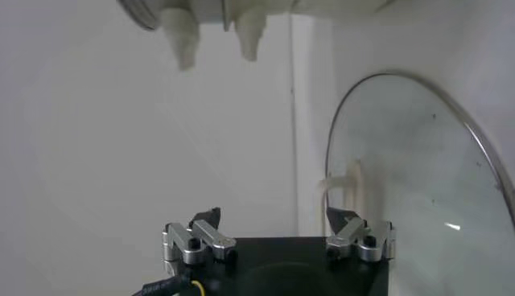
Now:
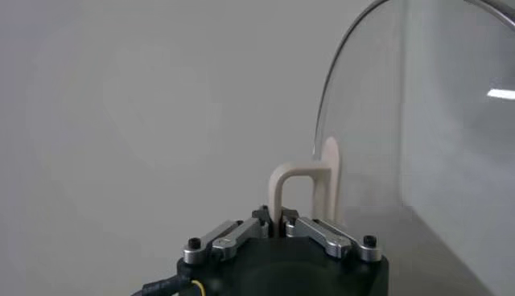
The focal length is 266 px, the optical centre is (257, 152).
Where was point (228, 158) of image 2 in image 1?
[131, 203]
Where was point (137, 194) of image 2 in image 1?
[20, 245]
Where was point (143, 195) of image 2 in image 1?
[29, 245]
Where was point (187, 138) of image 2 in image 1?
[84, 183]
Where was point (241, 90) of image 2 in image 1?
[144, 136]
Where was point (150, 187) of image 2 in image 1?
[38, 236]
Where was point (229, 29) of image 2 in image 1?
[132, 78]
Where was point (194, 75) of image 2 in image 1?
[94, 119]
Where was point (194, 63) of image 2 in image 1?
[94, 107]
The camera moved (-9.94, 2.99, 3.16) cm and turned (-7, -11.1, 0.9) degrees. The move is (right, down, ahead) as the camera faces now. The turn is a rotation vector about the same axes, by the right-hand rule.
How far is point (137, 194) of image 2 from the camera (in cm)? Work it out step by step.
In image 1: (20, 245)
Lens distortion: small
Without the rotation = (20, 245) rotated by (7, 11.1, -0.9) degrees = (106, 203)
Parallax in x = 106 - 137 = -31 px
Pixels from centre = 106 - 257 = -151 px
Depth = (focal length × move right - pixels from centre × move ahead) / parallax = (266 × (-9.94) - (-151) × 3.16) / (-31) = (-2644.04 - (-477.16)) / (-31) = -2166.88 / (-31) = 69.9 cm
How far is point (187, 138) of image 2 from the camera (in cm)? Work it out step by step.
In image 1: (84, 183)
Lens distortion: small
Without the rotation = (84, 183) rotated by (7, 11.1, -0.9) degrees = (151, 151)
Parallax in x = 151 - 187 = -36 px
Pixels from centre = 151 - 257 = -106 px
Depth = (focal length × move right - pixels from centre × move ahead) / parallax = (266 × (-9.94) - (-106) × 3.16) / (-36) = (-2644.04 - (-334.96)) / (-36) = -2309.08 / (-36) = 64.1 cm
